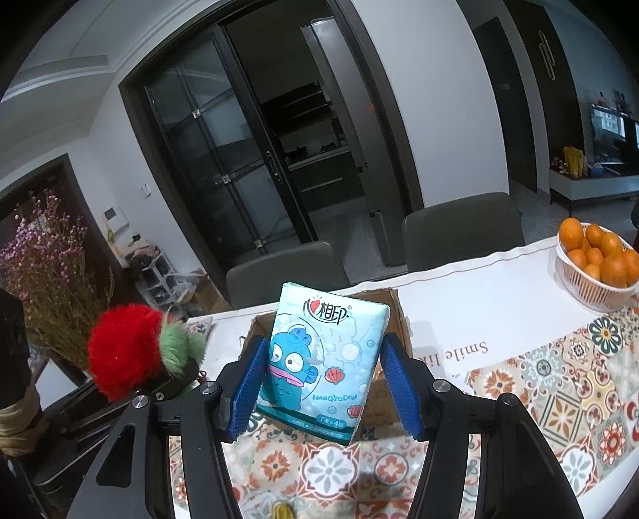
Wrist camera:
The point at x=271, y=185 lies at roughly 142 centimeters from the camera.
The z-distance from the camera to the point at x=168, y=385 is 11 centimeters.
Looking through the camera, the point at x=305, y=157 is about 306 centimeters away.
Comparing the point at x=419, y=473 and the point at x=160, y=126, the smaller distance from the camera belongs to the point at x=419, y=473.
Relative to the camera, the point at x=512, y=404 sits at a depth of 6 centimeters.
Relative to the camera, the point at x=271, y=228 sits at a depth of 161 centimeters.
